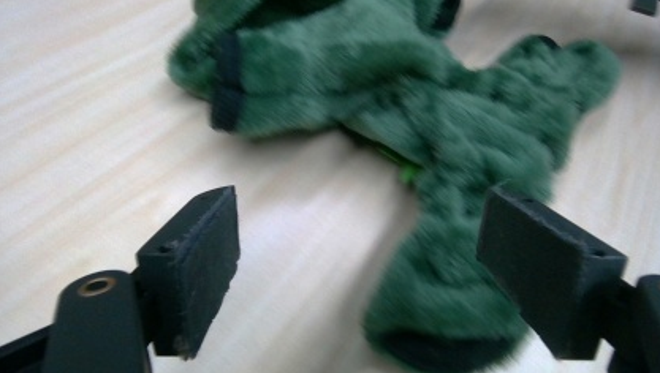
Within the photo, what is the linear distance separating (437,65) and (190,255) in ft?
0.499

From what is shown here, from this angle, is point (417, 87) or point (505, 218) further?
point (417, 87)

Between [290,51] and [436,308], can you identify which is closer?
[436,308]

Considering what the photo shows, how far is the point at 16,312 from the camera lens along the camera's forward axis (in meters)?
0.134

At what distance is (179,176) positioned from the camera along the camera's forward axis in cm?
17.5

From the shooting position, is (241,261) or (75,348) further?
(241,261)

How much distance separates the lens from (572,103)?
182 millimetres

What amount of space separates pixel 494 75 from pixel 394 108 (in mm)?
59

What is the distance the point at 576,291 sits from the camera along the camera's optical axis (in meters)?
0.066

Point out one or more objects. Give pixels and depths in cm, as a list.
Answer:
- garment (448,313): 12.0 cm

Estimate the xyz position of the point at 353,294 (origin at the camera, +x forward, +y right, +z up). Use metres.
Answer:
(0.148, 0.010, -0.047)

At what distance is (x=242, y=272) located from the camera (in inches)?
5.88

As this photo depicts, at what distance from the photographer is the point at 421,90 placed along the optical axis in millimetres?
172

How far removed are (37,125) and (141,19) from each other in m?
0.112

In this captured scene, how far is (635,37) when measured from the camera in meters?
0.282

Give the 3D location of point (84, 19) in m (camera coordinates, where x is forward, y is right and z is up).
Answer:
(0.246, -0.177, 0.121)

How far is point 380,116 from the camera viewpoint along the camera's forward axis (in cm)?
17.5

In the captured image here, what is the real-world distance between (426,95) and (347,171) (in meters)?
0.055
